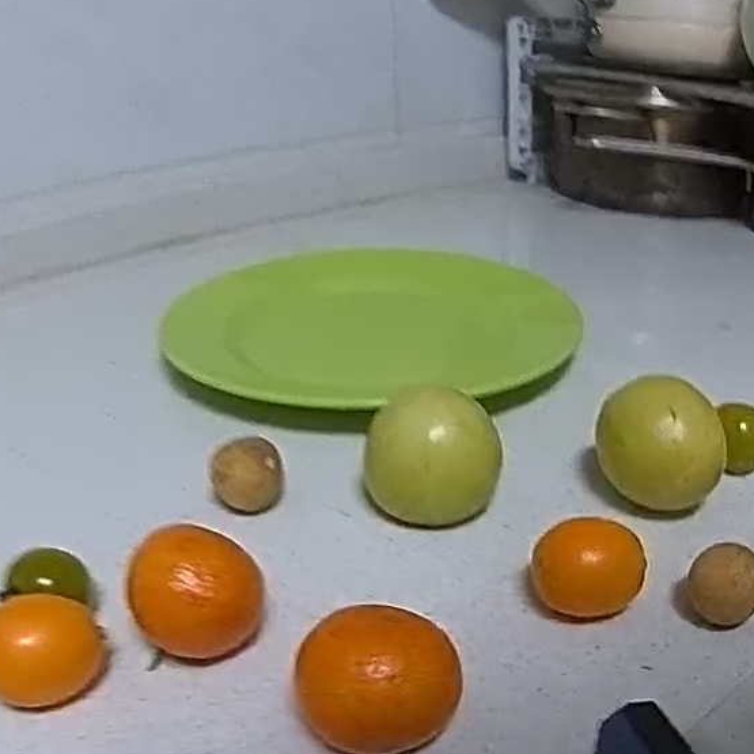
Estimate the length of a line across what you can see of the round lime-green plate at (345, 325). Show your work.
Actual size ≈ 21.8 cm
Edge pixels: (159, 339), (580, 319)
Apparent size = √((580 - 159)² + (339 - 319)²) = 421 px
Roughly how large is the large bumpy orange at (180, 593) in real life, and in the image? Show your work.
Actual size ≈ 3.9 cm
Edge pixels: (127, 593), (264, 593)
Apparent size = 264 - 127 = 137 px
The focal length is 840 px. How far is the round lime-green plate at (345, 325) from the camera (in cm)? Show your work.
Distance from the camera = focal length · actual size / apparent size = 840 · 21.8 / 421 = 43.5 cm
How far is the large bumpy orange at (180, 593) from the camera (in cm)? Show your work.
Distance from the camera = focal length · actual size / apparent size = 840 · 3.9 / 137 = 23.9 cm
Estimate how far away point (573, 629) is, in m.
0.24
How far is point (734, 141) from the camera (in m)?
0.62
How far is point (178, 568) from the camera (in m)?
0.23
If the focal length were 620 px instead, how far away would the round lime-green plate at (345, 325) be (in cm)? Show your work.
Distance from the camera = focal length · actual size / apparent size = 620 · 21.8 / 421 = 32.1 cm
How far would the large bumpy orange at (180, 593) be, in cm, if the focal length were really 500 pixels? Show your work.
Distance from the camera = focal length · actual size / apparent size = 500 · 3.9 / 137 = 14.2 cm
